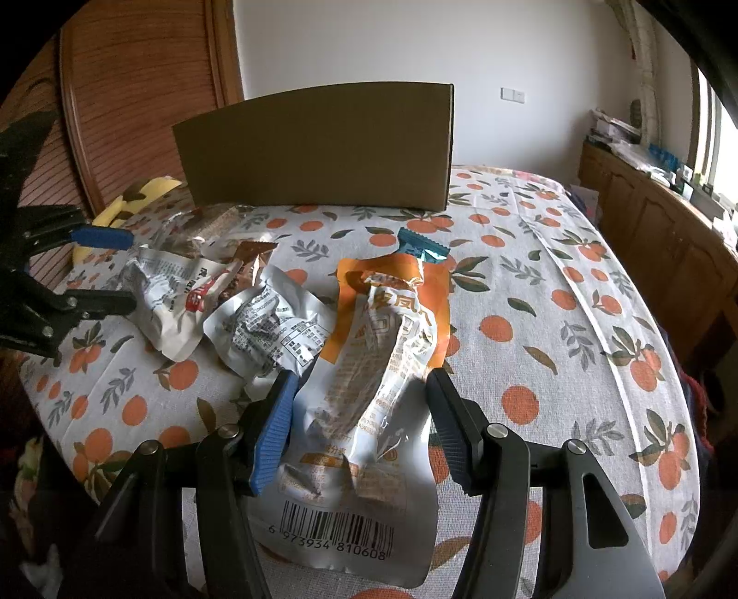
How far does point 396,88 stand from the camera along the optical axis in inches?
6.97

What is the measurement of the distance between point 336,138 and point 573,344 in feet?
0.792

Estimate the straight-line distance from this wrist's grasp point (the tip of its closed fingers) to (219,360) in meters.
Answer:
0.080

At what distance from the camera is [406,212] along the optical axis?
0.254 meters

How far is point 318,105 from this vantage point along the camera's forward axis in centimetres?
19.8

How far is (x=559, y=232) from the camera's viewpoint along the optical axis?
22.6 centimetres

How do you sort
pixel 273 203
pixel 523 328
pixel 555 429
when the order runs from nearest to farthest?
pixel 555 429 → pixel 523 328 → pixel 273 203

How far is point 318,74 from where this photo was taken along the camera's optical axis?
1.484 m

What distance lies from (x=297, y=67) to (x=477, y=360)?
7.307 ft

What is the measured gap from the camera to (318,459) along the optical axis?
0.230ft

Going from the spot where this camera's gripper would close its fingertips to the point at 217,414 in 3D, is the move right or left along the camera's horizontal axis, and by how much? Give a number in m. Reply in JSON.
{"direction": "left", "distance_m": 0.070}

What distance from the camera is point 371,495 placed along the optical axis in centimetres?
6.5

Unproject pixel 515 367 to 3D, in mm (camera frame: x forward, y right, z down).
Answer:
(126, 78, 32)

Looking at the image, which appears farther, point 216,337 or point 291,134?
point 291,134

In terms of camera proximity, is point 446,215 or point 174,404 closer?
point 174,404

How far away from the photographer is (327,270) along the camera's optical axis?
193 mm

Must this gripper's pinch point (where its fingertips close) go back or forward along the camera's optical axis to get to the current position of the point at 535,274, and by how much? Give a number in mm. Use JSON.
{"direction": "forward", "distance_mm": 51}

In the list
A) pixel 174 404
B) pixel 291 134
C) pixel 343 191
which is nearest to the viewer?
pixel 174 404

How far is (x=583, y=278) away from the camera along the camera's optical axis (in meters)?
0.175

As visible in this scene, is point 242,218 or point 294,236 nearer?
point 294,236

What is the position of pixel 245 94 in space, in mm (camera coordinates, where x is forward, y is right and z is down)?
(1627, -906, -1649)

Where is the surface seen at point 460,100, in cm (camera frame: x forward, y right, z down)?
(143.4, 65.0, -135.1)

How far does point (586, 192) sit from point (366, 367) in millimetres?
2008

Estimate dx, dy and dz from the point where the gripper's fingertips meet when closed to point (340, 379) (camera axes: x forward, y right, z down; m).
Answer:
(-0.039, -0.008, -0.012)

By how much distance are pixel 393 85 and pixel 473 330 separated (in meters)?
0.194

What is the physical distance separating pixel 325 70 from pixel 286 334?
6.953 feet

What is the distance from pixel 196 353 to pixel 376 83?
0.235 metres
